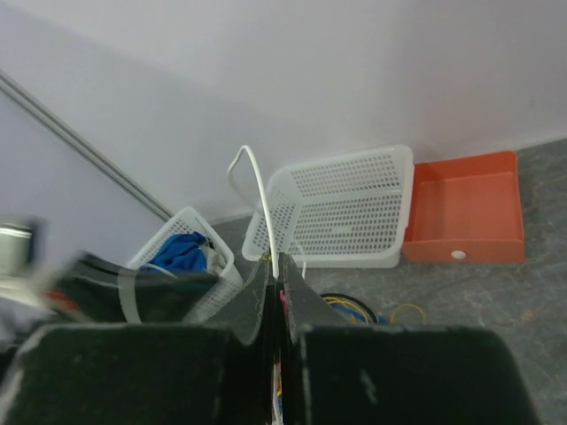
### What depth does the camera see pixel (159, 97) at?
Around 762 millimeters.

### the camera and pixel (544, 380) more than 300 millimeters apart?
Yes.

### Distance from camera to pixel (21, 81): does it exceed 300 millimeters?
Yes.

